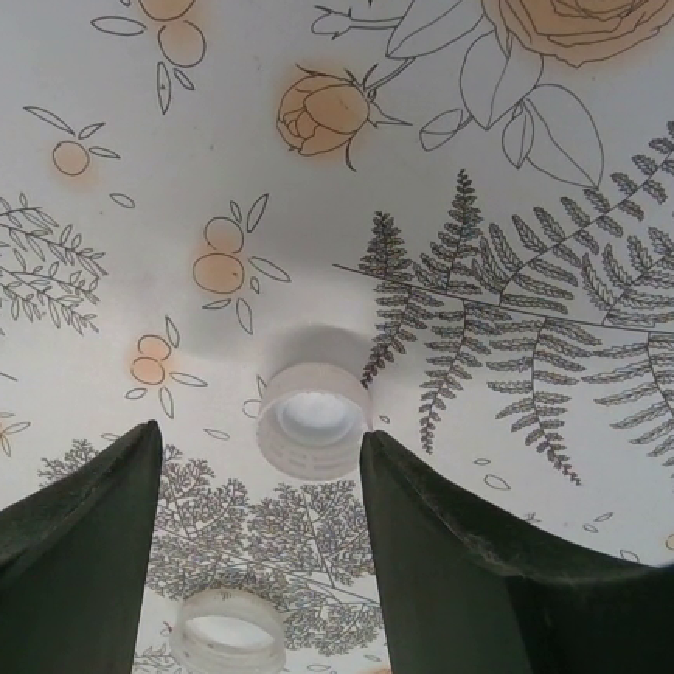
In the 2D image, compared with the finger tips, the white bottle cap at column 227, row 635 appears lower.
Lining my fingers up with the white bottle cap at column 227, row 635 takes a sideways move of 1.3 centimeters left.
